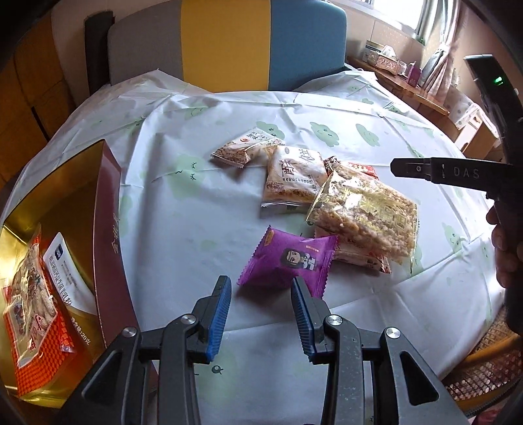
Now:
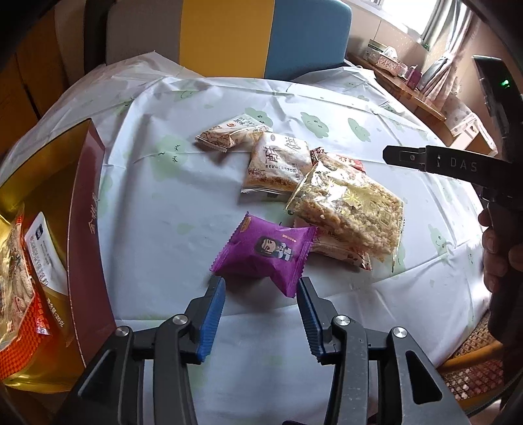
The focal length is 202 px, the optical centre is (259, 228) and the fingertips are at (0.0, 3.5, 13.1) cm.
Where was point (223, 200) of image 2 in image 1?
[244, 215]
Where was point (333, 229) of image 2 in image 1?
[352, 237]
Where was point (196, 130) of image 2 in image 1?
[211, 147]
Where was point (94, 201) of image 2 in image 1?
[115, 221]
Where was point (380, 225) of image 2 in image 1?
[396, 228]
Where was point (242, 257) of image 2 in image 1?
[268, 270]
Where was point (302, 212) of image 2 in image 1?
[322, 221]
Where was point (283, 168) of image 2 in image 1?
[300, 180]
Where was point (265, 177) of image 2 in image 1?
[283, 190]
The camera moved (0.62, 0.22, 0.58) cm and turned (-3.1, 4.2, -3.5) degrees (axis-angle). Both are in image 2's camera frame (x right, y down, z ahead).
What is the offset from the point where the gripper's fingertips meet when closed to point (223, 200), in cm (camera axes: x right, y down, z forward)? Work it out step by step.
Match in image 1: (244, 215)
Lens distortion: small
With the camera's turn undone = (244, 215) rotated by (3.1, -4.2, 3.5) degrees = (230, 202)
Parallax in x = 230 - 223 = 7 px, too small to triangulate
Depth ≈ 18.2 cm
Right of the camera ≈ -3.4 cm
Down from the camera ≈ -2.6 cm
From the fingertips = (right, down, depth) - fingertips = (-3.4, -2.6, 18.2) - (0.0, 3.5, 13.1) = (-3.4, -6.1, 5.1) cm
If I closed now, would that point be between the fingertips? no
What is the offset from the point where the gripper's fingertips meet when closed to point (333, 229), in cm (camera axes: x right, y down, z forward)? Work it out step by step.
Match in image 1: (352, 237)
Lens distortion: small
With the camera's turn undone = (352, 237) rotated by (3.1, -4.2, 3.5) degrees = (334, 231)
Parallax in y = 231 - 229 = 2 px, too small to triangulate
Depth ≈ 16.1 cm
Right of the camera ≈ 6.2 cm
Down from the camera ≈ 0.1 cm
From the fingertips = (right, down, depth) - fingertips = (6.2, 0.1, 16.1) - (0.0, 3.5, 13.1) = (6.2, -3.4, 3.0) cm
If I closed now, would that point be between the fingertips? no
